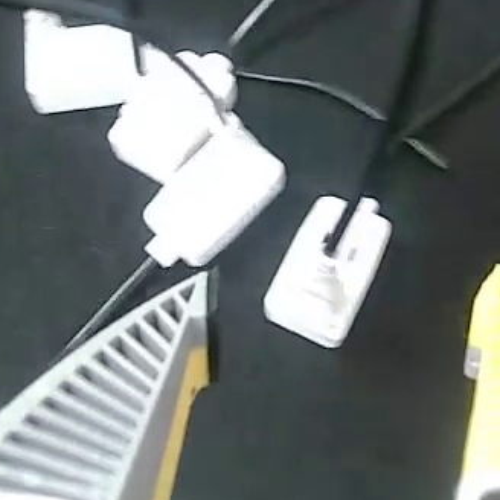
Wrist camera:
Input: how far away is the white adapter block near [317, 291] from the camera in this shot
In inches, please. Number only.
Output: 9.2
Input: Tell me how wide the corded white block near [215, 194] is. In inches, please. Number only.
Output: 1.3
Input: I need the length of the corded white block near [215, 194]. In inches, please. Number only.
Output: 2.3
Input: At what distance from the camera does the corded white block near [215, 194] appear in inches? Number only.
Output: 10.0
